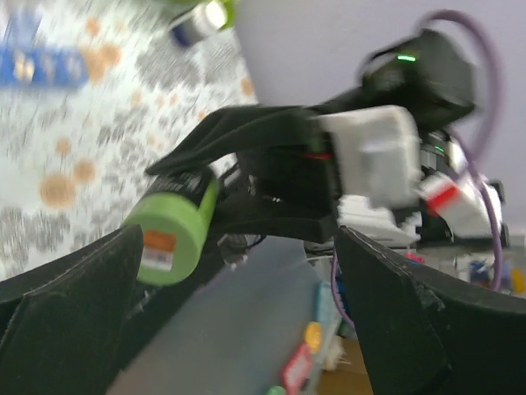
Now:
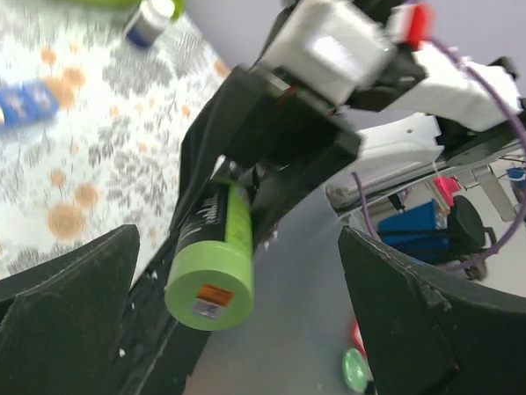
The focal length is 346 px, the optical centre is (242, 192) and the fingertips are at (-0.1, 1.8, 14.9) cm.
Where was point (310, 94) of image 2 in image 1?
[333, 172]
